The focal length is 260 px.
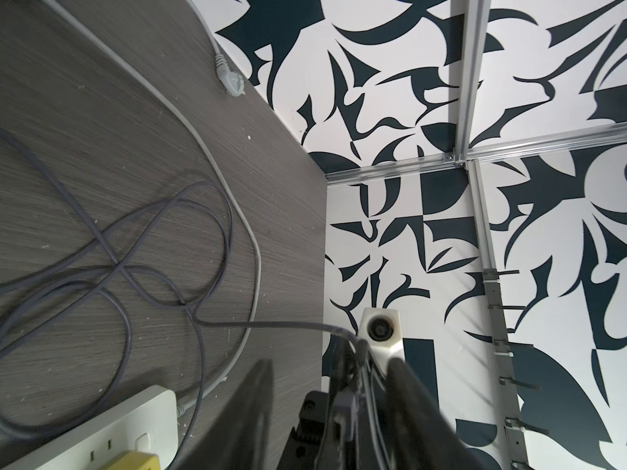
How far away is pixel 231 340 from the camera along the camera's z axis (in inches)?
16.78

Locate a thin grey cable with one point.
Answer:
(259, 325)

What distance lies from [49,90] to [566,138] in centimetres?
99.8

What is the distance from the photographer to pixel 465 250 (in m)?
0.71

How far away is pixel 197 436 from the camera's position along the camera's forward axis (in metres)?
0.36

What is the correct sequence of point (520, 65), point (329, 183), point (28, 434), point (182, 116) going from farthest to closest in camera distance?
1. point (329, 183)
2. point (520, 65)
3. point (182, 116)
4. point (28, 434)

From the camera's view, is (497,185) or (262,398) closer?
(262,398)

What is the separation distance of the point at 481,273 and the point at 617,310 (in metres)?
0.27

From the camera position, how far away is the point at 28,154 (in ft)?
0.73

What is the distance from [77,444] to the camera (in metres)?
0.22

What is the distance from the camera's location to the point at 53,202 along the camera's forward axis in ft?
0.78

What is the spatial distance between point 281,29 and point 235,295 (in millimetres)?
435

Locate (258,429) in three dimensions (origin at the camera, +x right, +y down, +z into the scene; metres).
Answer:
(-0.016, 0.054, 0.080)

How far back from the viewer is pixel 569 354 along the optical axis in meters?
0.57

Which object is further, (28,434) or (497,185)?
(497,185)

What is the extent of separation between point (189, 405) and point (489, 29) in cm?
71.2

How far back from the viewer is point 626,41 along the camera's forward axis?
1.399 feet

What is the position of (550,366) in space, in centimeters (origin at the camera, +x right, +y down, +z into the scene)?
(54.4, 28.1, 58.4)
